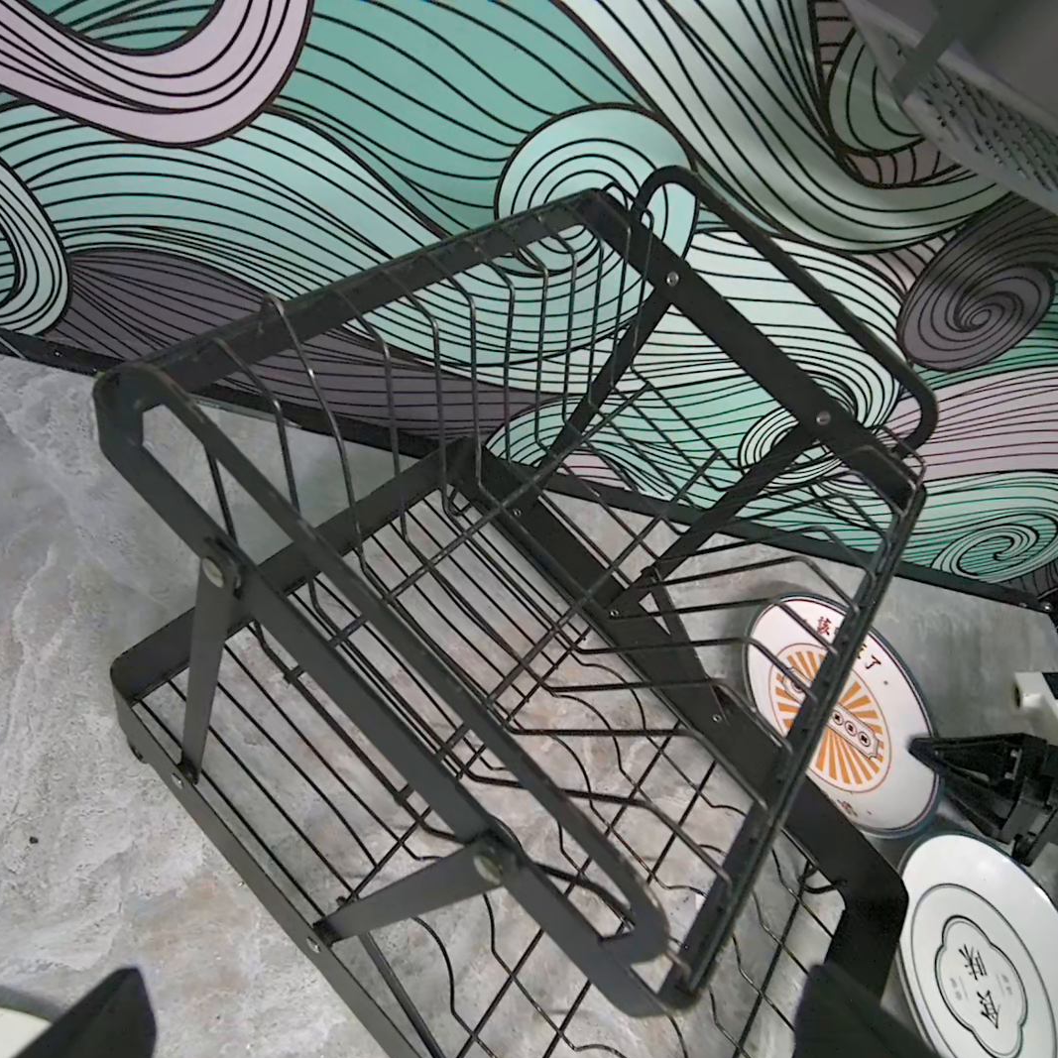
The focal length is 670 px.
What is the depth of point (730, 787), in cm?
48.8
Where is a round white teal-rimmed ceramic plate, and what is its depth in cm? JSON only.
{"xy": [993, 969], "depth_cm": 50.4}
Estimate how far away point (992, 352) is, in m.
0.526
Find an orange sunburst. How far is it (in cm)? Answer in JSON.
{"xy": [854, 754], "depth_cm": 55.4}
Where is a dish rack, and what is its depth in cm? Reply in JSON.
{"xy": [616, 874], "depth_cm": 13.1}
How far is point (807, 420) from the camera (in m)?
0.315
